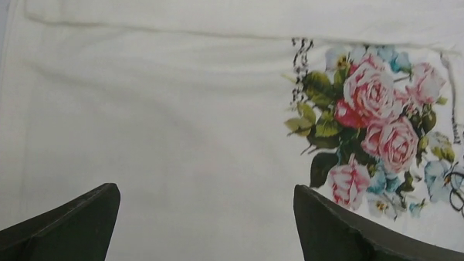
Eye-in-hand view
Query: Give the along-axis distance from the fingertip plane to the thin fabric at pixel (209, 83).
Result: 13.8 centimeters
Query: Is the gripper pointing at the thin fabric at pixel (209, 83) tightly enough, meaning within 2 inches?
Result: Yes
